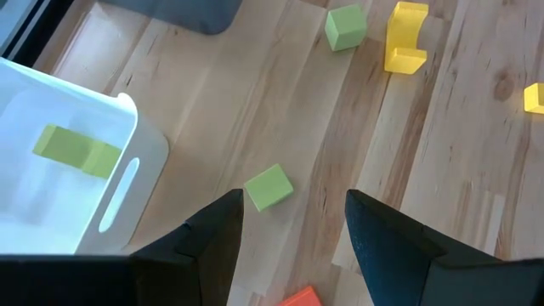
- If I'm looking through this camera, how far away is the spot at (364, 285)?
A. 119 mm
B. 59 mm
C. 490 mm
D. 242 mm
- D
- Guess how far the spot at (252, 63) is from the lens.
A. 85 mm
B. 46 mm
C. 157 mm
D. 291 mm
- D
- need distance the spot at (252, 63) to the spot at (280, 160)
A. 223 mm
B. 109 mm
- B
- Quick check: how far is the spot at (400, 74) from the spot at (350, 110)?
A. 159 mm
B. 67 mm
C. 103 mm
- B
